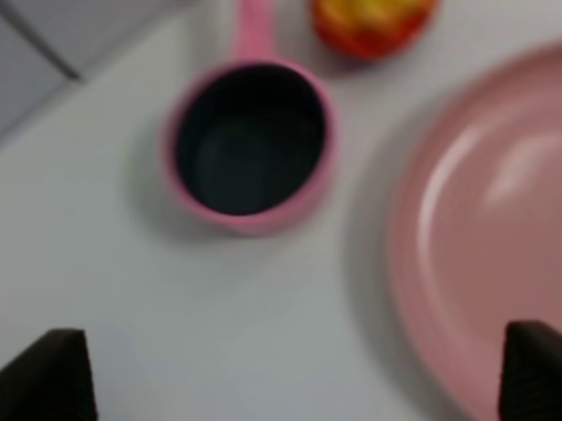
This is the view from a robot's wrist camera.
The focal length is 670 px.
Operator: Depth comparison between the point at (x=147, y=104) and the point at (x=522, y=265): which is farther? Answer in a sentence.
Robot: Checking the point at (x=147, y=104) against the point at (x=522, y=265), the farther from the camera turns out to be the point at (x=147, y=104).
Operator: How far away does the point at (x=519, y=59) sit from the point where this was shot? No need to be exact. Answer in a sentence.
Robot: Seen from the camera, the point at (x=519, y=59) lies at a depth of 316 millimetres.
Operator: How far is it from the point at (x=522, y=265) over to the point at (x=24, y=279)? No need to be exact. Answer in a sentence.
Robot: The estimated distance from the point at (x=24, y=279) to the point at (x=522, y=265) is 238 millimetres.
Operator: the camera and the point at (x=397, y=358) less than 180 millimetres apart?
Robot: no
